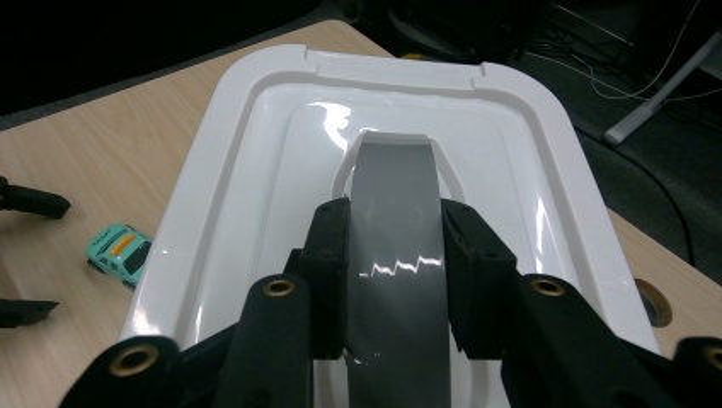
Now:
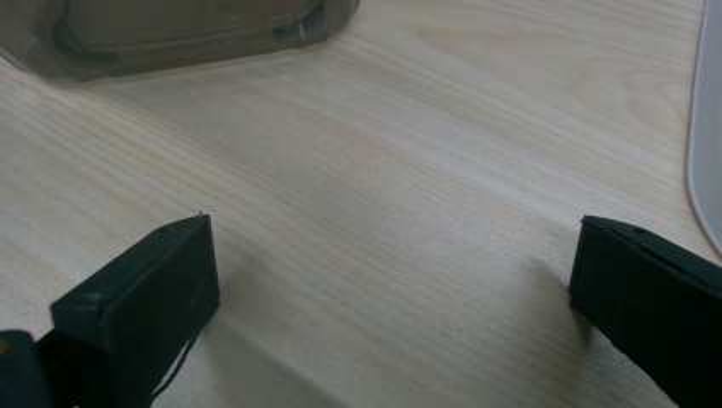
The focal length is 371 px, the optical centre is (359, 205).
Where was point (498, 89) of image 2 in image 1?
out of view
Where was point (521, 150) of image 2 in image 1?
out of view
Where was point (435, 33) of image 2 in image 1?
out of view
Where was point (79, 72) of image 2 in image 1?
out of view
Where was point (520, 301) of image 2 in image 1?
out of view
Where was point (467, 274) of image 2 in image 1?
out of view
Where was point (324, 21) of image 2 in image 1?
out of view
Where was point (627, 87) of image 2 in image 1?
out of view
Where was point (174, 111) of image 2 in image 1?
out of view
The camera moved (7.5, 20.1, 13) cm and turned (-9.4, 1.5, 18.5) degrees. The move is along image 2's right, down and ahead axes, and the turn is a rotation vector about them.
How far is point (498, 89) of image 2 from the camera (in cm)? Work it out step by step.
Same point in image 1: out of view, so can't triangulate
Depth by eye ≈ 12.9 cm
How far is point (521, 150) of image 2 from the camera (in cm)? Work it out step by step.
Same point in image 1: out of view, so can't triangulate
Depth by eye ≈ 11.7 cm
